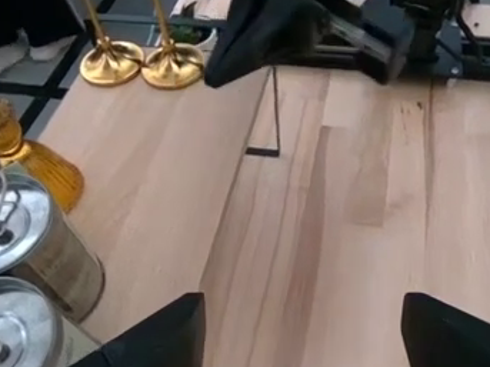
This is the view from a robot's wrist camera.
Would taping a card over the left half of the image leave the brass candle stick holder @ [113, 60] mostly uncovered? No.
Someone directly in front of the camera, looking back at it, wants to face the silvery cylinder @ [9, 237]. Should they turn left or right? Right.
